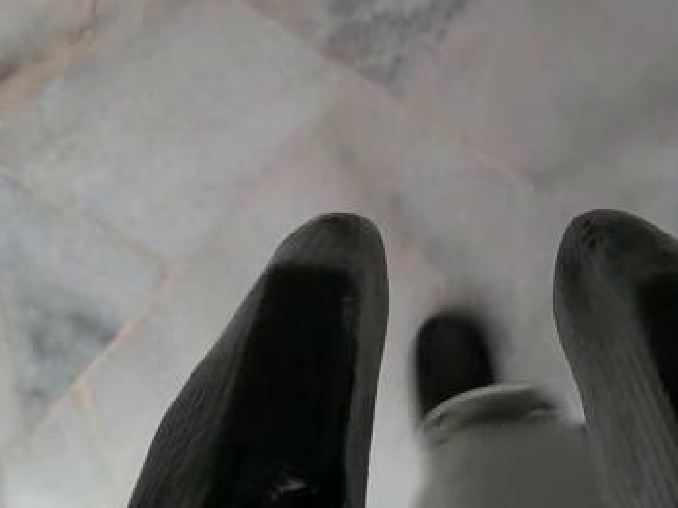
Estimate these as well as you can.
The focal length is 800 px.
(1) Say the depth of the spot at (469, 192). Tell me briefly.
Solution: 68 cm.
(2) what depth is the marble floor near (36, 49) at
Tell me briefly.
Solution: The camera is 73 cm from the marble floor near (36, 49).
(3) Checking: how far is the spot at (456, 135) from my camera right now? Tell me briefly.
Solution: Somewhere near 68 cm.
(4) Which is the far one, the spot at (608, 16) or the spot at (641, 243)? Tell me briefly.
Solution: The spot at (608, 16) is the more distant one.
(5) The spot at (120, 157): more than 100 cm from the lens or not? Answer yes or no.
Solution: no
